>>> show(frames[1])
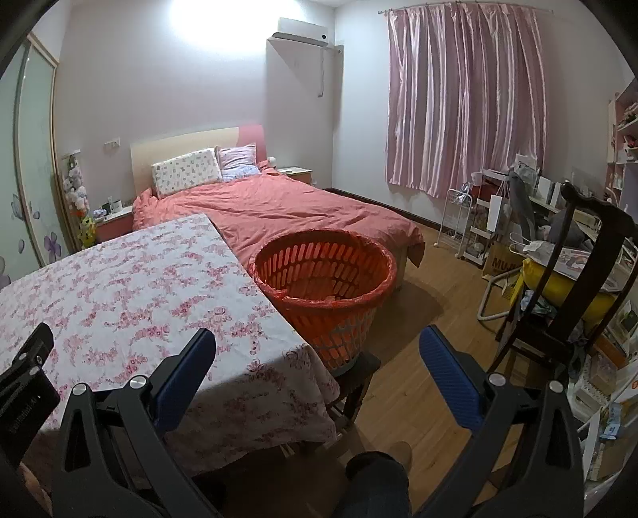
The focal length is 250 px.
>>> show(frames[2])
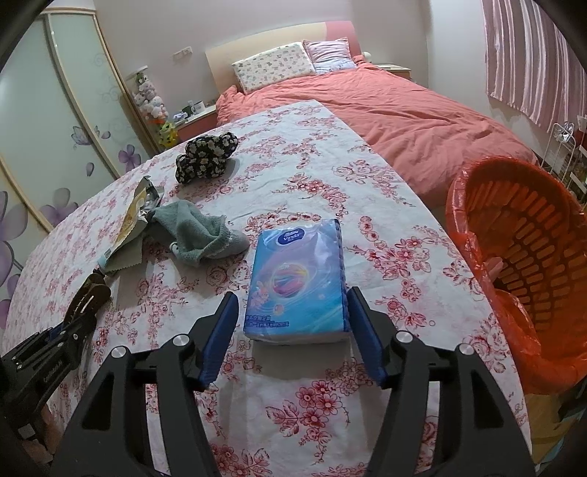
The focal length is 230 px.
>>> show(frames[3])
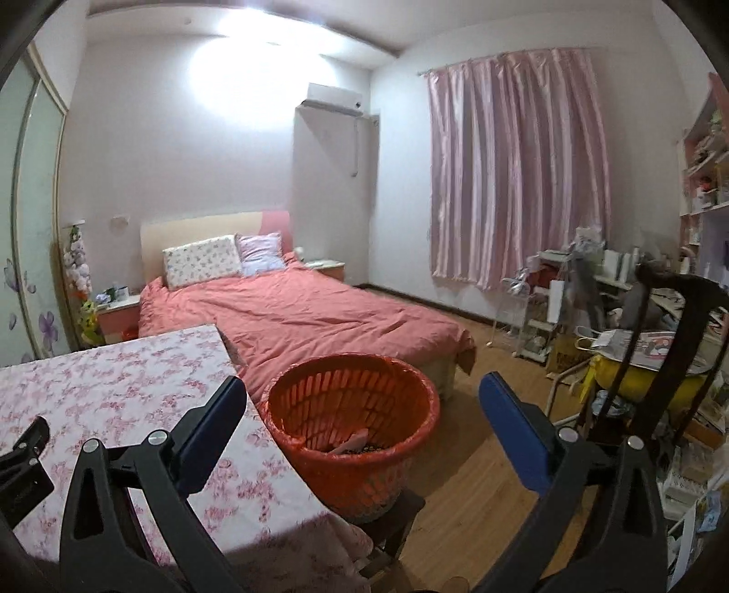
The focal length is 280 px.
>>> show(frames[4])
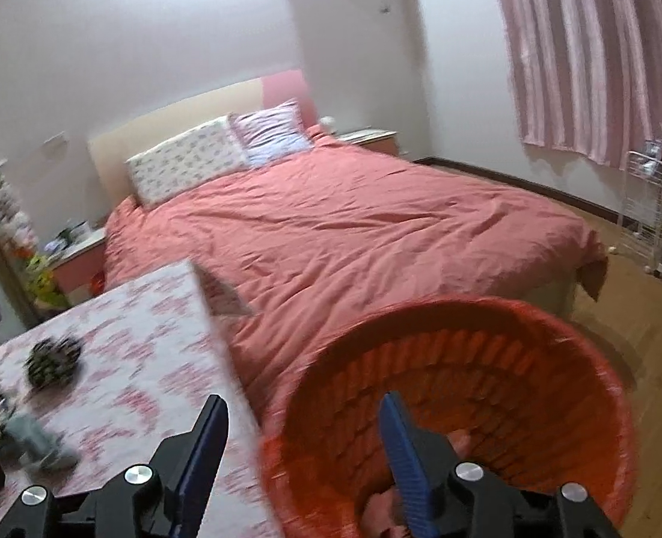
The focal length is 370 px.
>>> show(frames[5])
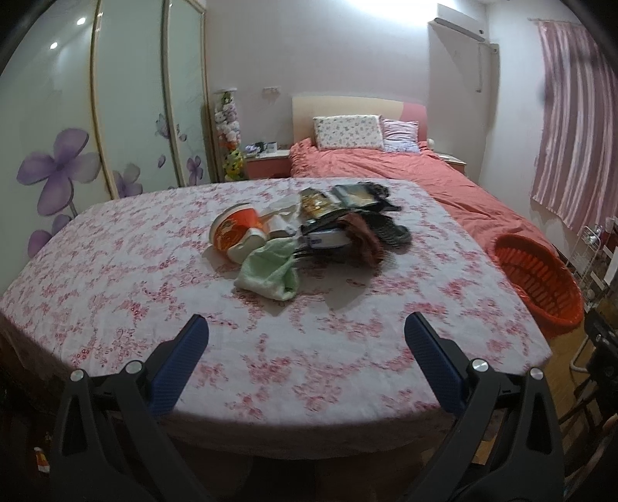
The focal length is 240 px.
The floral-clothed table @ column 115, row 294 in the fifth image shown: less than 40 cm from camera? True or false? true
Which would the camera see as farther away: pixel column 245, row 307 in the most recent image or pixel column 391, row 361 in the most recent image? pixel column 245, row 307 in the most recent image
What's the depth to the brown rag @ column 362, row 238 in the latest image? approx. 28.4 cm
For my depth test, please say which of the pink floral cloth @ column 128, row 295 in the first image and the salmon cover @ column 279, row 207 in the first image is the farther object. the salmon cover
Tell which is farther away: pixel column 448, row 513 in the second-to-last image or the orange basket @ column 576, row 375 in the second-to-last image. the orange basket @ column 576, row 375 in the second-to-last image
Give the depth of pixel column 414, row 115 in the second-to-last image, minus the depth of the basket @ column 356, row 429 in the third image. 239.0 cm
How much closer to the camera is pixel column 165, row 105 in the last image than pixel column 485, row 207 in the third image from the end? 103.6 cm
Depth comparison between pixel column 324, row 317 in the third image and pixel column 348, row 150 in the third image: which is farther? pixel column 348, row 150 in the third image
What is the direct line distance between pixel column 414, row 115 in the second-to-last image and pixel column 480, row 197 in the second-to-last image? approx. 209.6 cm
